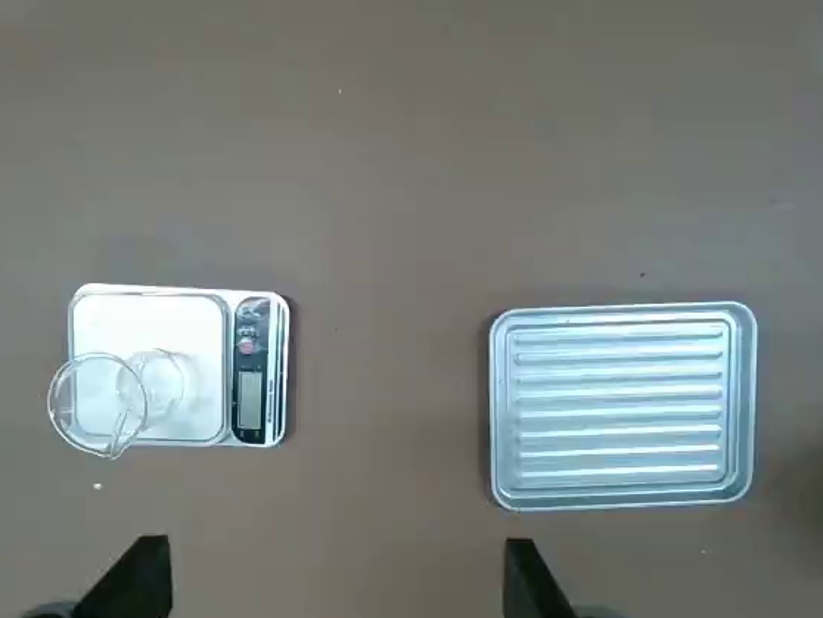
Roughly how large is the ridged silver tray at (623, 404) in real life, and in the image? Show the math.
Physical size ≈ 25.6 cm
Opposite edges: (491, 410), (755, 402)
Apparent size = sqrt((755 - 491)^2 + (410 - 402)^2) = 264 px
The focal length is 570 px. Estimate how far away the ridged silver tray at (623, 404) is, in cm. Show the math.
Depth = focal length * physical size / apparent size = 570 * 25.6 / 264 = 55.3 cm
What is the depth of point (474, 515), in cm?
57.2
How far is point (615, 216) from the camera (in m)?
0.544
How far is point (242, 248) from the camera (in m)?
0.547
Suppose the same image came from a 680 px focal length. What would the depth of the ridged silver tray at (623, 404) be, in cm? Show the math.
Depth = focal length * physical size / apparent size = 680 * 25.6 / 264 = 65.9 cm
